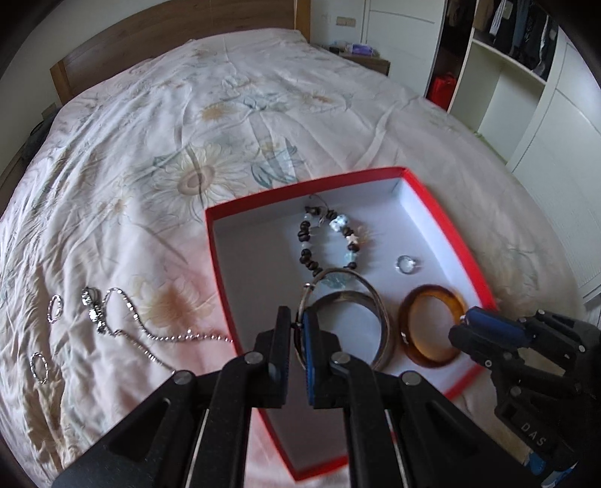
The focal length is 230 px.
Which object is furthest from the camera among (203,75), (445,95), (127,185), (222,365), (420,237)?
(445,95)

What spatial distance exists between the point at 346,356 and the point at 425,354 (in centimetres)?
12.4

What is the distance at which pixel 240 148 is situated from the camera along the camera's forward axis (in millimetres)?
277

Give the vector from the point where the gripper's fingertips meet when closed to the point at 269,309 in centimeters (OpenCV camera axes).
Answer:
(-2.1, 0.9, 4.2)

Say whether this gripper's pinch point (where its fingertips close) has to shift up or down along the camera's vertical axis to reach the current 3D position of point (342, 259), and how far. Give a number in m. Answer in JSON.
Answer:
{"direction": "up", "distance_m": 0.029}

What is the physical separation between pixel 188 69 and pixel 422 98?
80.3 cm

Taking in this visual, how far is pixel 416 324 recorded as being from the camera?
17.0 cm

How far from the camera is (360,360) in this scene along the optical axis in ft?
0.252

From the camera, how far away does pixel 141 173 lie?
0.257m

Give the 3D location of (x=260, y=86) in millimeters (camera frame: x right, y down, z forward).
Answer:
(-85, -378, 421)

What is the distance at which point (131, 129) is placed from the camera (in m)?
0.349

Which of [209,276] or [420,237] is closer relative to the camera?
[209,276]

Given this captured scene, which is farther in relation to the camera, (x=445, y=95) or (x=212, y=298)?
(x=445, y=95)

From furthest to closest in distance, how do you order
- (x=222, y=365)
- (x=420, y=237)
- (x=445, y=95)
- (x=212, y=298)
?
1. (x=445, y=95)
2. (x=420, y=237)
3. (x=212, y=298)
4. (x=222, y=365)

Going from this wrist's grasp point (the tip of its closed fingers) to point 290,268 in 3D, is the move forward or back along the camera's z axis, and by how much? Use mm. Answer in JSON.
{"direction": "forward", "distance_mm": 59}

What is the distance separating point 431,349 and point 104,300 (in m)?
0.320

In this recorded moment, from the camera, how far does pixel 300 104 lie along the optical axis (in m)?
0.352

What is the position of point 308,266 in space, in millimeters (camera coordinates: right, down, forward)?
(9, 11, 187)

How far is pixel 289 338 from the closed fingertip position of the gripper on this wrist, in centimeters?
3.7

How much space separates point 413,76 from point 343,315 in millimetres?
1659

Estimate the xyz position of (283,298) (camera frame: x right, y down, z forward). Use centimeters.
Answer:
(-1.1, 3.5, 17.8)

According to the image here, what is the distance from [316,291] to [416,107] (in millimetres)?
453

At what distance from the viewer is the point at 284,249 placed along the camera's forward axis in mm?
197

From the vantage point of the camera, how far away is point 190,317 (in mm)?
175

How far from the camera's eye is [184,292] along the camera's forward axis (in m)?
0.183

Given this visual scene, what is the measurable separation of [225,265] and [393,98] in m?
0.483

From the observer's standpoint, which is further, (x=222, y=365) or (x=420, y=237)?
(x=420, y=237)
